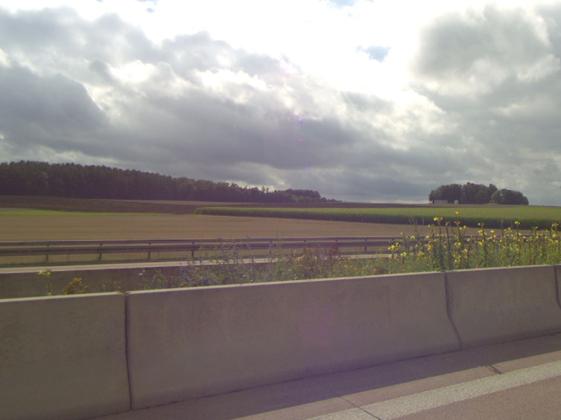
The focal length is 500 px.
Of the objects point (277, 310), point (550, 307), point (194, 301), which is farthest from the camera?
point (550, 307)

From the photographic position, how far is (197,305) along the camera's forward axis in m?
4.25

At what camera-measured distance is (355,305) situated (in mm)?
5024

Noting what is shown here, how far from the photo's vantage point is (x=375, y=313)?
5.14 metres

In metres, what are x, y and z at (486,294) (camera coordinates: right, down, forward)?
(2.53, 0.99, 5.95)

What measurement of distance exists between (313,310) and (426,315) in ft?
4.90

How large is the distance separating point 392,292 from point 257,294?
1.61 m

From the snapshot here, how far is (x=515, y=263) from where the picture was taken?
626 cm

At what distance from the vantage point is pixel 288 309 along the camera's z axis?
15.4 feet

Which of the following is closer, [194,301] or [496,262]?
[194,301]

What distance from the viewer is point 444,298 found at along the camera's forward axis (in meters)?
5.63

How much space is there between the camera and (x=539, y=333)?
5.95 m

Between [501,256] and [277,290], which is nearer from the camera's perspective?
[277,290]

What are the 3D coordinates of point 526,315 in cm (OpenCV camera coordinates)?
(310, 127, 608)

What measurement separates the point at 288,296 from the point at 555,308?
4.01m

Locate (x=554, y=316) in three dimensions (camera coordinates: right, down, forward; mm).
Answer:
(3599, 1342, 6337)

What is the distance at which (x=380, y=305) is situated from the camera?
5183 millimetres

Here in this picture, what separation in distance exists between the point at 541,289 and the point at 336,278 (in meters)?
3.34

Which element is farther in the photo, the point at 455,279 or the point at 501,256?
the point at 501,256

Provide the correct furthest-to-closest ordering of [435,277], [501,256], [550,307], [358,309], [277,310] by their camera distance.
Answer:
1. [501,256]
2. [550,307]
3. [435,277]
4. [358,309]
5. [277,310]

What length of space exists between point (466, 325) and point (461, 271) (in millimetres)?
616

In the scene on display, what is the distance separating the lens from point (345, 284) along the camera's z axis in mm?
5007

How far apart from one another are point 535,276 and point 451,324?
1.74 metres
